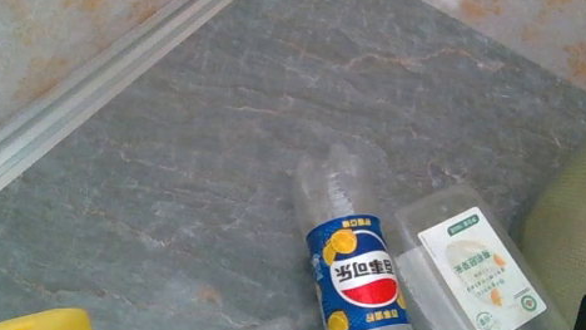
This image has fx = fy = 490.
From the camera's view, which way should the blue-labelled bottle at (357, 281) not be slid if it is meant to get closer to the white-labelled bottle at (478, 276) sideways: right or left? Answer in JSON.
=> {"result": "left"}
Suppose the image is cut in two down the middle and only the left piece is saved. Is the white-labelled bottle at (478, 276) in the saved piece? Answer in JSON.
=> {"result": "no"}
